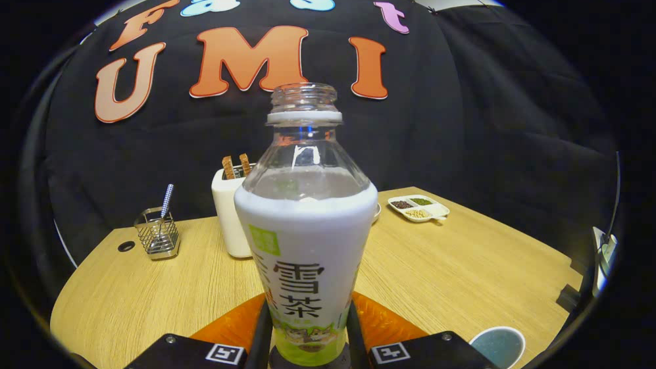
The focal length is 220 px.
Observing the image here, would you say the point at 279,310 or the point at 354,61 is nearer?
the point at 279,310

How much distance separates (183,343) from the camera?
0.050 meters

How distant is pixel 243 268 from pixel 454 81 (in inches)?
49.14

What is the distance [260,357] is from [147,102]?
2.362ft

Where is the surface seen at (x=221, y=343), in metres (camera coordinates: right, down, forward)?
(-0.048, 0.083, 0.064)

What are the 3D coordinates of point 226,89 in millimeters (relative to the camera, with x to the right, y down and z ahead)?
(-280, -325, 515)

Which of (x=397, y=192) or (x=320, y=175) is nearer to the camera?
(x=320, y=175)

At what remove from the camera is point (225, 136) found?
0.553 meters

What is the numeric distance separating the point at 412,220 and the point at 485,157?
0.797 metres

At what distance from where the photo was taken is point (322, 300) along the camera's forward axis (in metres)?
0.083

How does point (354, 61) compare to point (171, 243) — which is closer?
point (171, 243)

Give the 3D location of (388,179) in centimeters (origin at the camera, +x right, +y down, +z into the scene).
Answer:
(23.7, -2.4, 82.1)

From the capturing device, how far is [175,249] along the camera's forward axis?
0.348 meters

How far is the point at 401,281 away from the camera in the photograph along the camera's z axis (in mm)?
300

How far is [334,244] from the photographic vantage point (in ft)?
0.240

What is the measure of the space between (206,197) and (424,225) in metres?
0.614

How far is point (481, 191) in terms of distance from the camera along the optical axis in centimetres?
97.9

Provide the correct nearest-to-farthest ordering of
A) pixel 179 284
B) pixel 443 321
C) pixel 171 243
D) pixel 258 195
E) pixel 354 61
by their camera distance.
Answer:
pixel 258 195 → pixel 443 321 → pixel 179 284 → pixel 171 243 → pixel 354 61

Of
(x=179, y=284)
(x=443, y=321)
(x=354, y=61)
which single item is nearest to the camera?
(x=443, y=321)

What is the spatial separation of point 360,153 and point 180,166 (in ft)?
1.905

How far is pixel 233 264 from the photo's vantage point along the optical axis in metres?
0.345

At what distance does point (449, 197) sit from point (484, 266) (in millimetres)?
776

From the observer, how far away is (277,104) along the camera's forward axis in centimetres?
8.4
